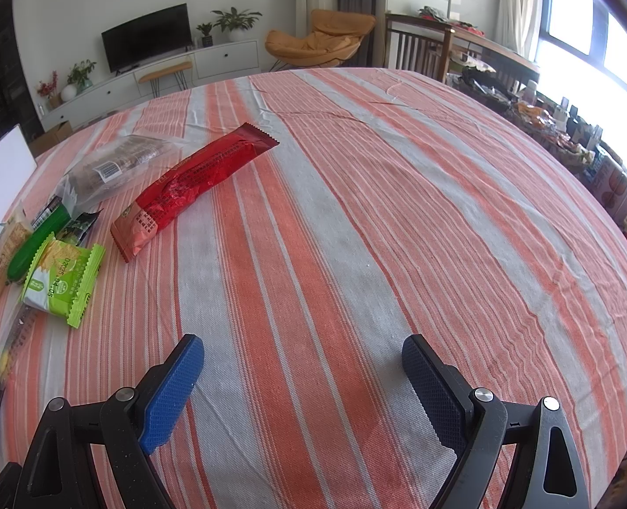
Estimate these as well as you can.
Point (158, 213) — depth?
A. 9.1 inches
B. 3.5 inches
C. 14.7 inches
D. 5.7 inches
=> D
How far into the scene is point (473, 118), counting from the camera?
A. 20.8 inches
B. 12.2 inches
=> B
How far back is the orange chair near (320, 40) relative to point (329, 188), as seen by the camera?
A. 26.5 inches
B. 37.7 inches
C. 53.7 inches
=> C
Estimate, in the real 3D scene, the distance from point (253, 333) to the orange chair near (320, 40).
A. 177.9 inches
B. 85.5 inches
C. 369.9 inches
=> B
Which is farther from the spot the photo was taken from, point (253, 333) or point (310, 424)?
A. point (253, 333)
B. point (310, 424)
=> A
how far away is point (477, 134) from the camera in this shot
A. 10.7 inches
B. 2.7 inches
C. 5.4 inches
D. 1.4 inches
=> A
